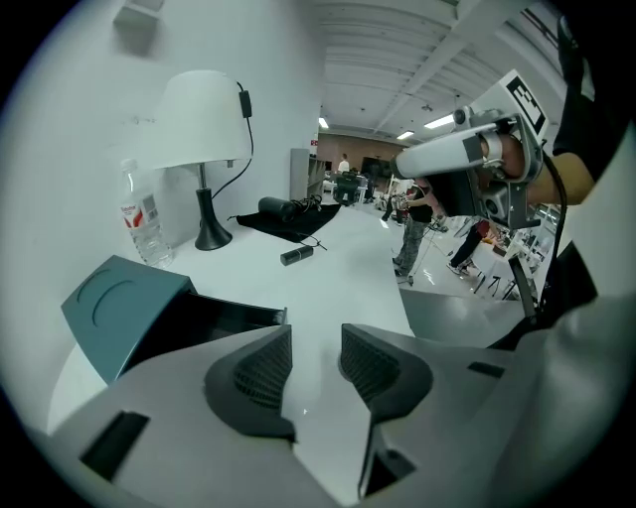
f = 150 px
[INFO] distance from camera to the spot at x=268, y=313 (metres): 0.16
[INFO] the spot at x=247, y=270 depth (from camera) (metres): 0.27
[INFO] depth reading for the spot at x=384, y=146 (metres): 4.13
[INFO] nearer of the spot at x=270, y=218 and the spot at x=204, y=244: spot at x=204, y=244
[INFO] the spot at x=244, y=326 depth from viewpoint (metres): 0.17
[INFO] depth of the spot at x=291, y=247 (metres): 0.36
